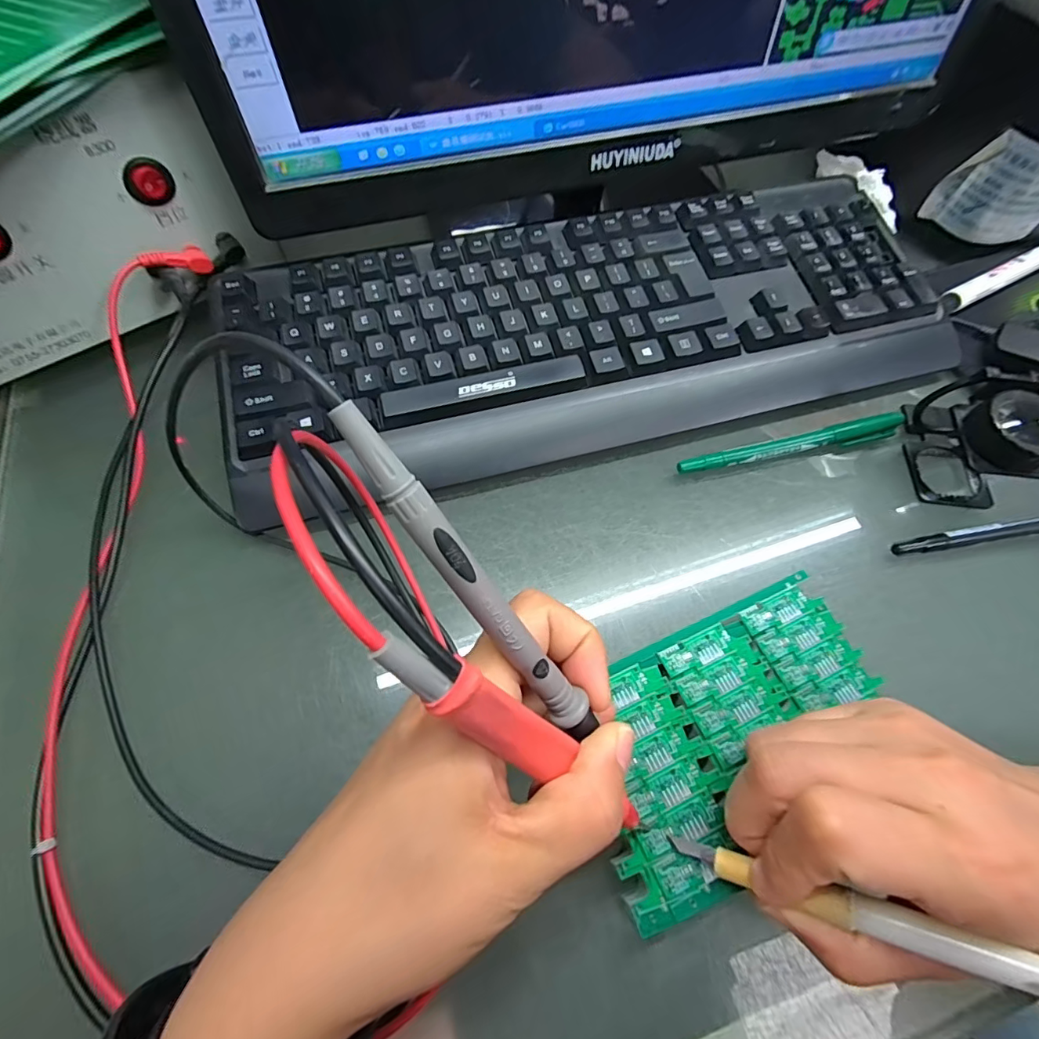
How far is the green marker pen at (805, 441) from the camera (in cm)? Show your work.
Opposite edges: (677, 472), (905, 419)
Actual size across the line of sight ≈ 13.7 cm
Size in the image = √((905 − 677)² + (472 − 419)²) = 234 px
Focal length ≈ 490 px
Depth = focal length × actual size ÷ size in the image = 490 × 13.7 ÷ 234 = 28.7 cm
